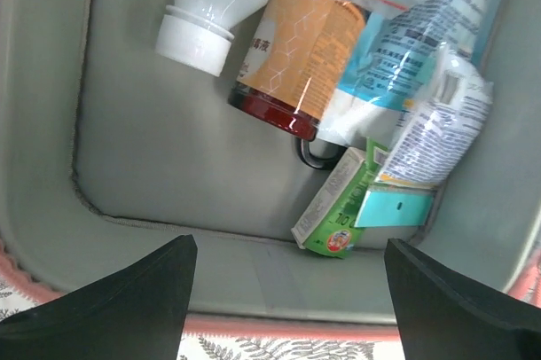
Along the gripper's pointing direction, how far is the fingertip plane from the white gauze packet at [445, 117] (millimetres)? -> About 69 mm along the axis.
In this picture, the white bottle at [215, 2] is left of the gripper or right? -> That's left.
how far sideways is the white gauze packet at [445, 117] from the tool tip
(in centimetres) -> 7.5 cm to the right, approximately.
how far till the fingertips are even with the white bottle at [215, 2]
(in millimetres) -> Approximately 69 mm.
